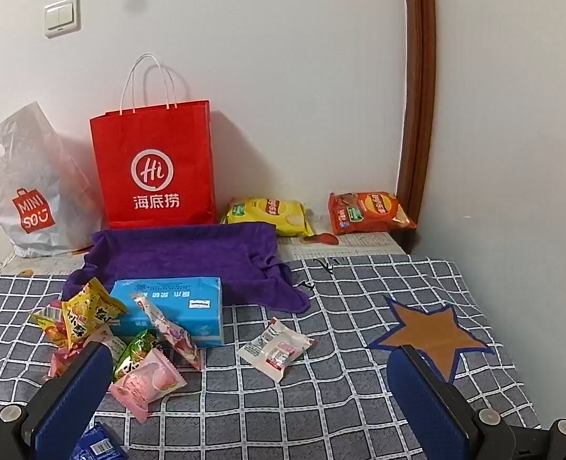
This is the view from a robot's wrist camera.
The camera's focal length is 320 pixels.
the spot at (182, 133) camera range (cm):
55.1
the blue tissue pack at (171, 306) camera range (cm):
37.2
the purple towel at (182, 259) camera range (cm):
56.8
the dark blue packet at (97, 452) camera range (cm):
22.0
